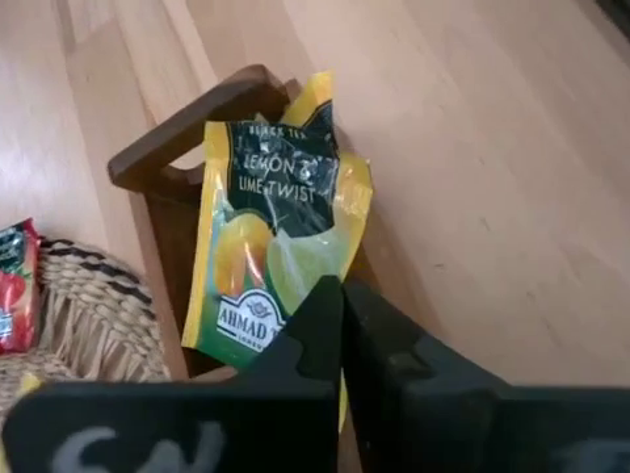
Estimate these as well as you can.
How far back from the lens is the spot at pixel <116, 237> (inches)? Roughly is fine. 9 inches.
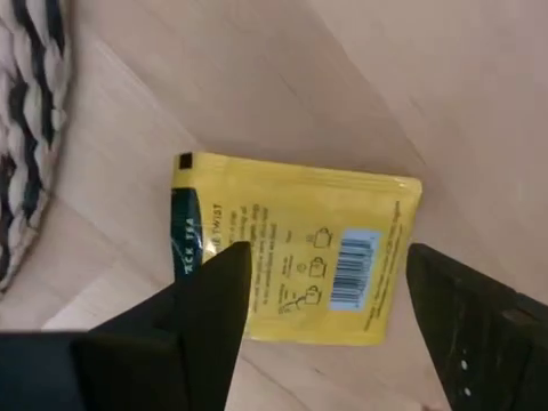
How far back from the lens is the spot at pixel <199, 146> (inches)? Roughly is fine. 4 inches.
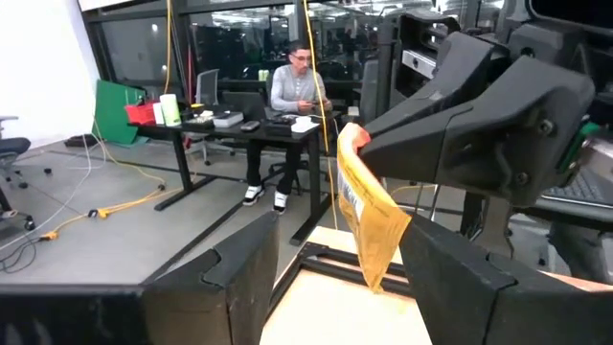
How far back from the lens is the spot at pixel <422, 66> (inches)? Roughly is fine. 8 inches.
